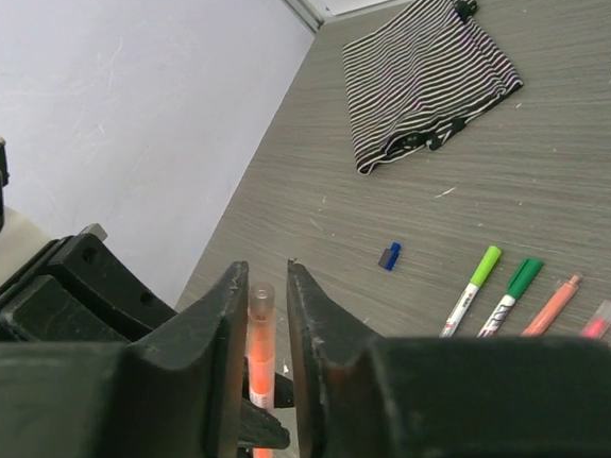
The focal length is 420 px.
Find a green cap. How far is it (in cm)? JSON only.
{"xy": [492, 255], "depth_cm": 39.6}
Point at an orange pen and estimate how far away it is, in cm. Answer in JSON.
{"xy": [565, 292], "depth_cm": 34.5}
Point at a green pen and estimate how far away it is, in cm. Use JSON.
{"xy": [529, 267], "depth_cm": 37.2}
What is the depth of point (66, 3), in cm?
64.0
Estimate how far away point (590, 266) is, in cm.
34.8
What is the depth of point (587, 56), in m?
0.429
